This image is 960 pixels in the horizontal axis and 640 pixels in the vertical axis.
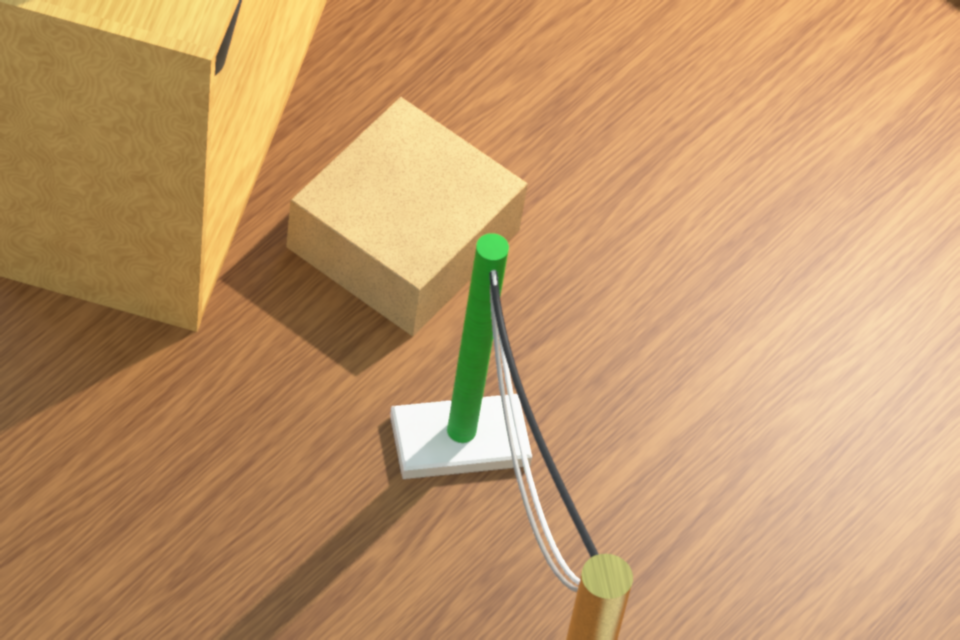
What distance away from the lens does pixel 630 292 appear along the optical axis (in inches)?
101.91

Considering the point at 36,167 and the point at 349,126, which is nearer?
the point at 36,167

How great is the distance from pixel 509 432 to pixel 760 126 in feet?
1.554

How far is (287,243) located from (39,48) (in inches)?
12.64

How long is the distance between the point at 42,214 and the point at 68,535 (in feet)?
0.733

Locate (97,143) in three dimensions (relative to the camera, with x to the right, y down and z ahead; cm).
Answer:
(-25.5, -11.8, 238.5)

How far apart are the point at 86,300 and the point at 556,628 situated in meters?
0.415

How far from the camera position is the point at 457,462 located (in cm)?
247.6

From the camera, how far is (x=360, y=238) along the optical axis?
2.520m

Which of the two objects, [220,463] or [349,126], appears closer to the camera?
[220,463]

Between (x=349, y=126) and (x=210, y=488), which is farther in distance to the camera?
(x=349, y=126)

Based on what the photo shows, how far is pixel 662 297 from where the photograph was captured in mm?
2589

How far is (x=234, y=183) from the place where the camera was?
259.8cm

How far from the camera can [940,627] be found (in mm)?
2454

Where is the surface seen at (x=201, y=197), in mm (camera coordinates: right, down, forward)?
(-187, -82, 2402)

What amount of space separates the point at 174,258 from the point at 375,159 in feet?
0.589

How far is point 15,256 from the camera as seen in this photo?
251.9 centimetres

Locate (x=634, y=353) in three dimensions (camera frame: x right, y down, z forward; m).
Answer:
(0.110, 0.024, 2.559)

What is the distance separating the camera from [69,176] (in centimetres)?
242.4

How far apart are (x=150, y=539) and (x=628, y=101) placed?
0.524 m

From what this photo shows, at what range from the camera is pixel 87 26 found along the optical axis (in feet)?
7.500
